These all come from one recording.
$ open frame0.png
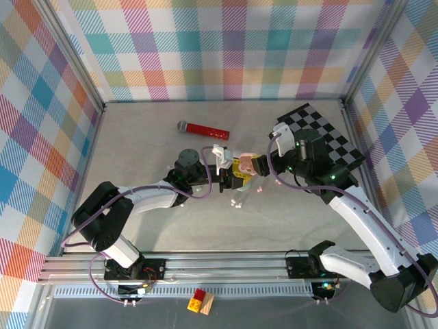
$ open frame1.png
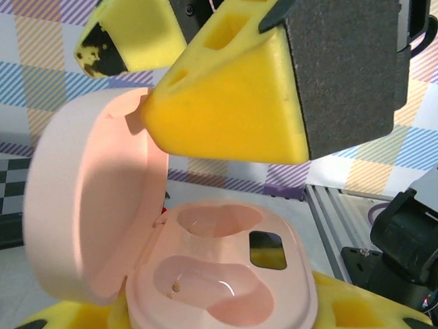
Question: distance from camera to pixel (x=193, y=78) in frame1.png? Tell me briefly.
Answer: Maybe 6.5 cm.

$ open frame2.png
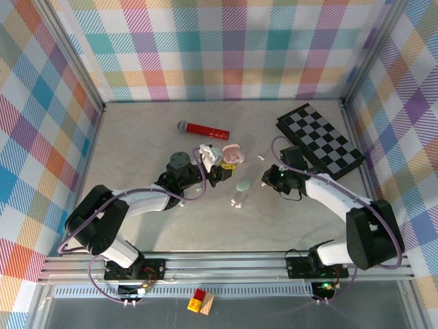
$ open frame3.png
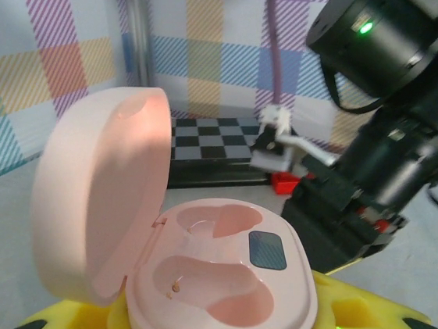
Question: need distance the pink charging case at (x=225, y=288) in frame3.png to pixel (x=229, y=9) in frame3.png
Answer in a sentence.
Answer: That's roughly 66.3 cm.

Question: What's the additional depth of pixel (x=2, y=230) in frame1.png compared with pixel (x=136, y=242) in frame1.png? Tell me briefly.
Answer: Something like 29.7 cm.

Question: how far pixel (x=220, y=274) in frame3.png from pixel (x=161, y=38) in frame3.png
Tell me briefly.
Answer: Close to 74.2 cm.

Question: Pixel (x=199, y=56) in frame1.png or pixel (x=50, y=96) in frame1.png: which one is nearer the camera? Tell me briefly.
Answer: Pixel (x=199, y=56) in frame1.png.

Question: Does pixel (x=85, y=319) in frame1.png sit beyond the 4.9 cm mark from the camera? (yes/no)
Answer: Yes

